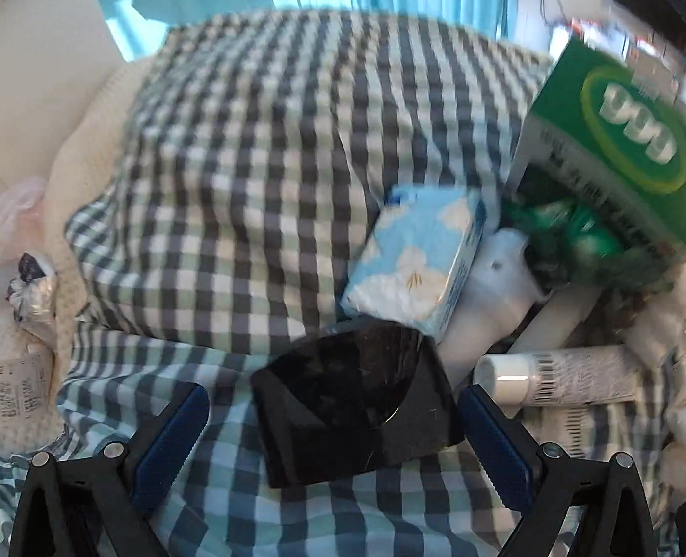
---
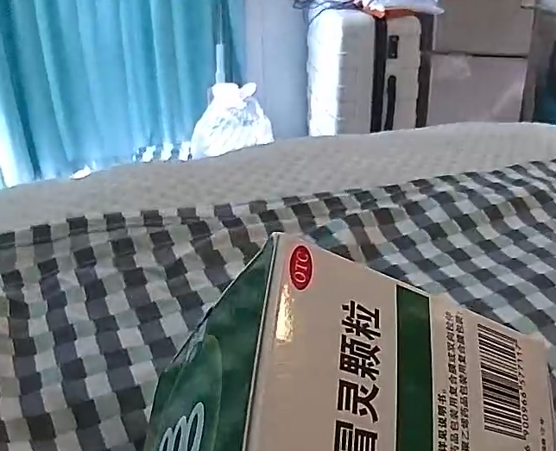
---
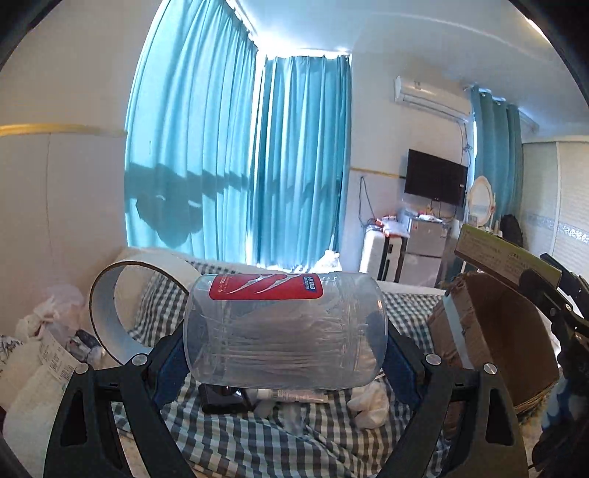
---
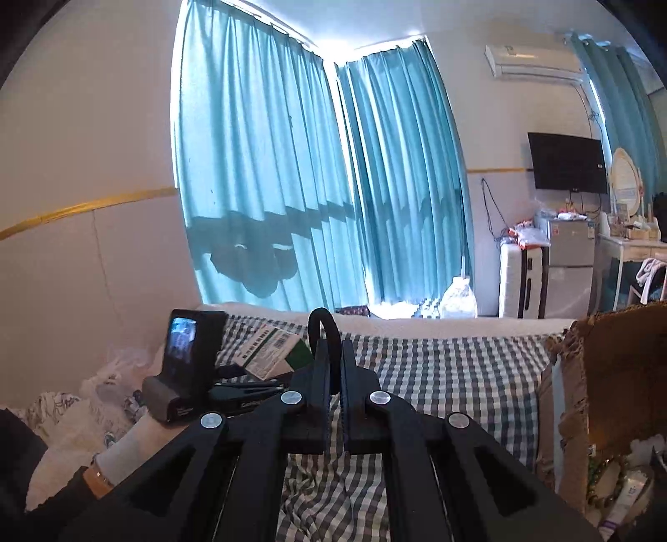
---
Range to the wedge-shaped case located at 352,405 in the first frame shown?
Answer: roughly 96 mm
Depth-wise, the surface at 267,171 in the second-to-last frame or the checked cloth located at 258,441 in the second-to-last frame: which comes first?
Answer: the checked cloth located at 258,441 in the second-to-last frame
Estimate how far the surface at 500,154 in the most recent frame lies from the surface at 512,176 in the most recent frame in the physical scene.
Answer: roughly 188 mm
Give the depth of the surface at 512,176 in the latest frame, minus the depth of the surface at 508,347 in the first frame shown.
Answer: 1350 mm
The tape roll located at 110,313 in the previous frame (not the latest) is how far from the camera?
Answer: roughly 125 mm
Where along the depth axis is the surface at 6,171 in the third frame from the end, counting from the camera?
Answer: roughly 1859 mm
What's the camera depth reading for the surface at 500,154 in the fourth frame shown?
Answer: roughly 1476 mm
